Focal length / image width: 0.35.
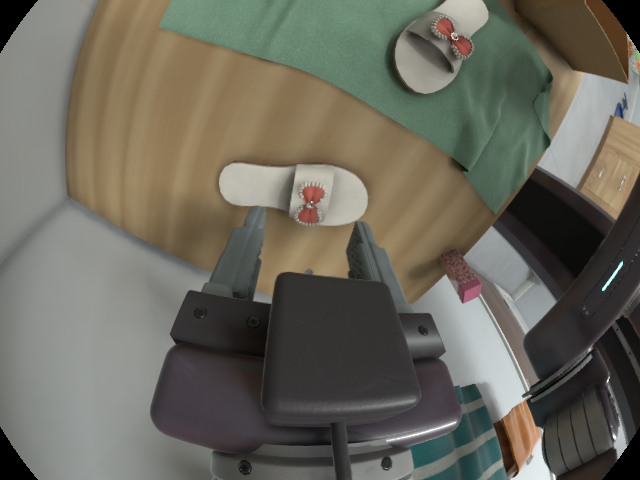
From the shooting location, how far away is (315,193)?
17.5 cm

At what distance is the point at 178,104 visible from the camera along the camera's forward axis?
15.0 centimetres

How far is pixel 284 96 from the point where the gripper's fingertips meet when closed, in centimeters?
11.5

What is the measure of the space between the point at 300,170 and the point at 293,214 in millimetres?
39

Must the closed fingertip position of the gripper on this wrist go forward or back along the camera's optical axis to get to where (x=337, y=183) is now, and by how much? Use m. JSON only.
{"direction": "forward", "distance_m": 0.039}

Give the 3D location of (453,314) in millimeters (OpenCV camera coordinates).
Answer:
(435, 243, 610)

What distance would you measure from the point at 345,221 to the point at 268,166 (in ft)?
0.299

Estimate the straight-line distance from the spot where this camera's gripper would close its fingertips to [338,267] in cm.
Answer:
12.4

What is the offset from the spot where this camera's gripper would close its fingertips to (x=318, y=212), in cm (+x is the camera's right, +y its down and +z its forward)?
(0.7, -1.6, 2.7)

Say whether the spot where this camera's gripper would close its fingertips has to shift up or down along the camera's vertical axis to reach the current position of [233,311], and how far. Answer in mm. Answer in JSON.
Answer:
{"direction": "down", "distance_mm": 30}

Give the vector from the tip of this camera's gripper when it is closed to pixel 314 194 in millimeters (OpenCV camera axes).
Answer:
(4, -29, 18)

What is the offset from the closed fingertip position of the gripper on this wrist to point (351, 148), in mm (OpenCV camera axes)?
(37, -75, 30)

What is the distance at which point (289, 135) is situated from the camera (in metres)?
0.179

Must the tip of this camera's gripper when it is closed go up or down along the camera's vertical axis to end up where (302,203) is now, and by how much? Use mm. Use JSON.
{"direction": "up", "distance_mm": 23}

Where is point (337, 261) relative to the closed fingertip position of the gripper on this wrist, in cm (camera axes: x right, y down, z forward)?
(2.9, 3.3, 10.7)

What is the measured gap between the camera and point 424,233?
24.6 cm

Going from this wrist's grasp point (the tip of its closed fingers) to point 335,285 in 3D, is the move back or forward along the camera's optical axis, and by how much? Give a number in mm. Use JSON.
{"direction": "back", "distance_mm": 103}

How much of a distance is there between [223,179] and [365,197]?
0.441 feet

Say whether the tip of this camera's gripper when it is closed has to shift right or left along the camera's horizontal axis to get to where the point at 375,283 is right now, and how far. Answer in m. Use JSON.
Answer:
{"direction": "right", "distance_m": 0.023}

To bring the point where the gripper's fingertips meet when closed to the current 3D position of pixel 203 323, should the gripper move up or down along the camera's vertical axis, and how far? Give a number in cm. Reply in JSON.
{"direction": "down", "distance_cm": 3.3}
